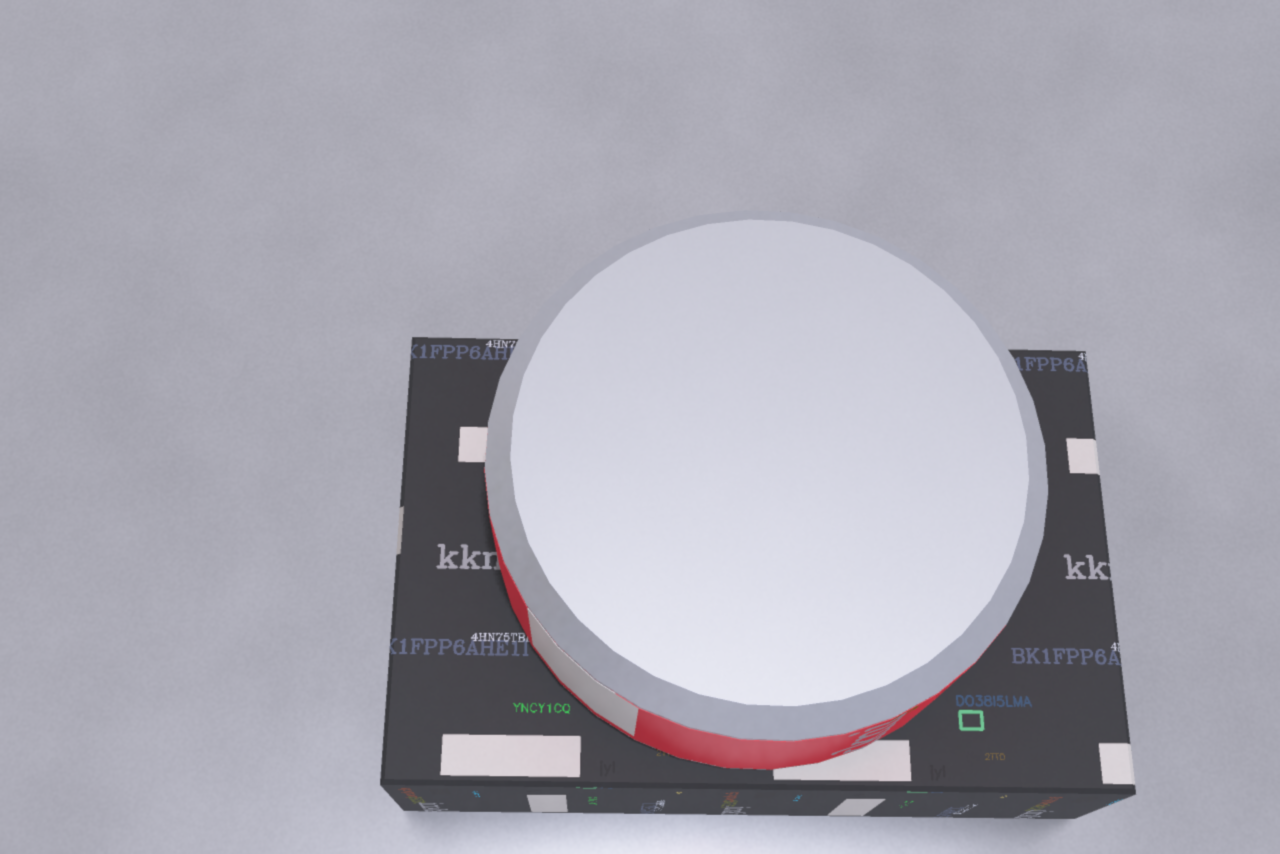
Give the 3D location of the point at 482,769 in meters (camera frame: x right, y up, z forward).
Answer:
(-0.025, -0.054, 0.234)

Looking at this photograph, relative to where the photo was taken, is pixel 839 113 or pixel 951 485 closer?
pixel 951 485

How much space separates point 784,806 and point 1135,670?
76mm

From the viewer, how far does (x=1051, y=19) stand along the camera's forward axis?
0.334m

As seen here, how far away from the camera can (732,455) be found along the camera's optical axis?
218mm

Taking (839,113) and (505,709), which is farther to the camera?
(839,113)

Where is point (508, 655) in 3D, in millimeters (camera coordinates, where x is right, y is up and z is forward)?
(-22, -37, 241)

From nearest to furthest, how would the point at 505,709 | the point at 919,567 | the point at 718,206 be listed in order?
the point at 919,567 < the point at 505,709 < the point at 718,206

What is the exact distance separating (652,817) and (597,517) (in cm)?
7.8

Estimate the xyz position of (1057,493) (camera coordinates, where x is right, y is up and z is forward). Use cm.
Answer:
(7.2, -1.1, 25.5)

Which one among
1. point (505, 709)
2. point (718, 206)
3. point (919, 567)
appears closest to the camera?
point (919, 567)

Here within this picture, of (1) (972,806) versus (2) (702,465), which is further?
(1) (972,806)

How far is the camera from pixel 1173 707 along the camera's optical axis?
0.276 m

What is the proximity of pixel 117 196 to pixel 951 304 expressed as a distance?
18.0 centimetres

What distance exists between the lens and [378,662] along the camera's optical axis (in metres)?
0.275

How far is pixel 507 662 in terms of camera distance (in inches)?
9.48

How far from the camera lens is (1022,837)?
26.7 centimetres

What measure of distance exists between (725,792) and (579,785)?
2.4 cm

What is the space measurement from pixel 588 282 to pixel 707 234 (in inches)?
0.81

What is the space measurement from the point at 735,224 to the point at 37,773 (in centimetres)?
15.9

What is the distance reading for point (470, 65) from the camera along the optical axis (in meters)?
0.324

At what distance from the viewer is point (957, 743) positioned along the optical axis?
238mm

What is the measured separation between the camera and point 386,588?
280 mm
